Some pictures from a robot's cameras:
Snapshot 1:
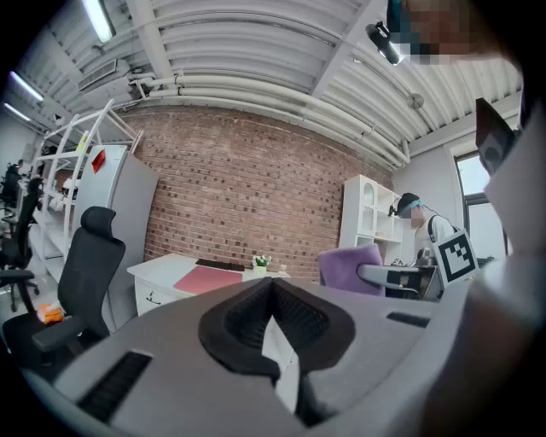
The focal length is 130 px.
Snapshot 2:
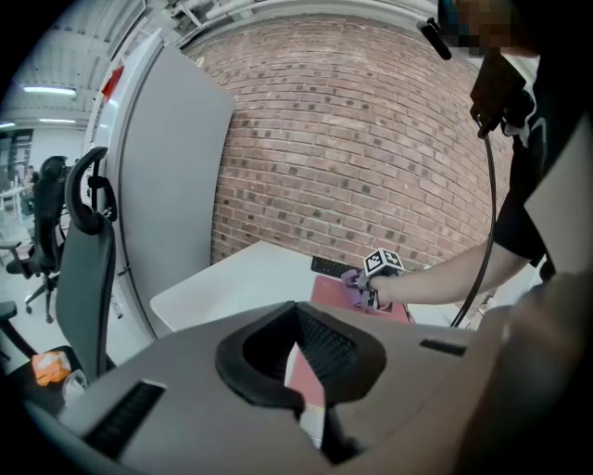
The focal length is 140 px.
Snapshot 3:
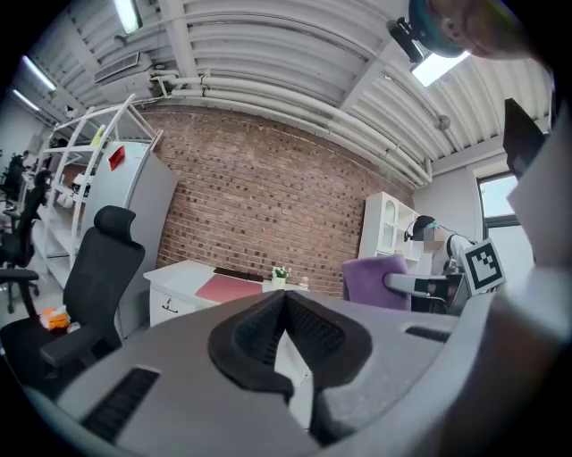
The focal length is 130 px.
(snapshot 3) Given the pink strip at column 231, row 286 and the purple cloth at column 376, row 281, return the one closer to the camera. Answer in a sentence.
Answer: The nearer one is the purple cloth.
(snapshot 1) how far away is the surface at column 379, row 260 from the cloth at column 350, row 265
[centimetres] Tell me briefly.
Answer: About 5 cm, straight-line.
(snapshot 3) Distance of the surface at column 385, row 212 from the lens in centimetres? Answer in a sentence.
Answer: I'd say 132 cm.
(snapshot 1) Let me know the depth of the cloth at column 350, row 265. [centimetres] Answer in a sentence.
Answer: It's roughly 21 cm from the lens.
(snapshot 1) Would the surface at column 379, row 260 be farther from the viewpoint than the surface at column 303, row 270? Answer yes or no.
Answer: no
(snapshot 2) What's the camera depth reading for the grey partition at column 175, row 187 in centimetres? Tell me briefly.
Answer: 46 cm, roughly.
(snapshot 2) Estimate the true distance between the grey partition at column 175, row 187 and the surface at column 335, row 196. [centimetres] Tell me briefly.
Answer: Approximately 71 cm.
